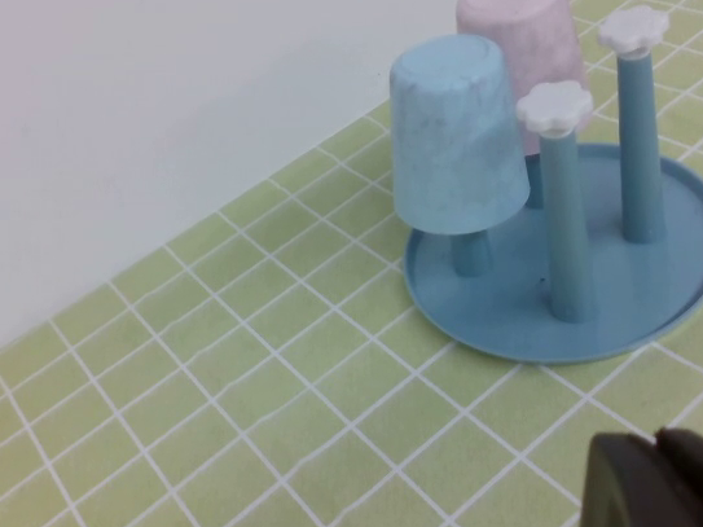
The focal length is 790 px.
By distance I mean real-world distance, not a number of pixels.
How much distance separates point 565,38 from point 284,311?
257 mm

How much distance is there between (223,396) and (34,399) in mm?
156

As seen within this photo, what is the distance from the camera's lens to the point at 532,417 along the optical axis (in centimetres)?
43.7

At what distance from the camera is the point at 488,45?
42.3 centimetres

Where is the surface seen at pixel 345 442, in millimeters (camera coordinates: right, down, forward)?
(-4, 106, 462)

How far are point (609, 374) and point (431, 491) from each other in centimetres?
11.9

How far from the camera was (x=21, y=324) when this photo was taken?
612mm

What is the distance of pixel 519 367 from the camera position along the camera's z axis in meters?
0.465

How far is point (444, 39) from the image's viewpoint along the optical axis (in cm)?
43.8

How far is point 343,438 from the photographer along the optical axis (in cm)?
46.4

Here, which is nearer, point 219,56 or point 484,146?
point 484,146

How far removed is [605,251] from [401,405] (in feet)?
0.545

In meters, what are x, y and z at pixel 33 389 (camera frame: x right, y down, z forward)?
(-0.235, 0.093, 0.580)

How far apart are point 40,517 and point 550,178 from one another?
0.366m

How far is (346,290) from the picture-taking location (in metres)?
0.560

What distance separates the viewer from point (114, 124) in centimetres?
58.8

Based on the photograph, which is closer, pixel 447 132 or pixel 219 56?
pixel 447 132

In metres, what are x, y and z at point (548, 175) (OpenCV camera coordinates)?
(0.100, -0.045, 0.404)

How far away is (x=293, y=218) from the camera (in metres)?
0.643

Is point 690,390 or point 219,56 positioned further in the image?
point 219,56

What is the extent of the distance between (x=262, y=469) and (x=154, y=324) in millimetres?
179
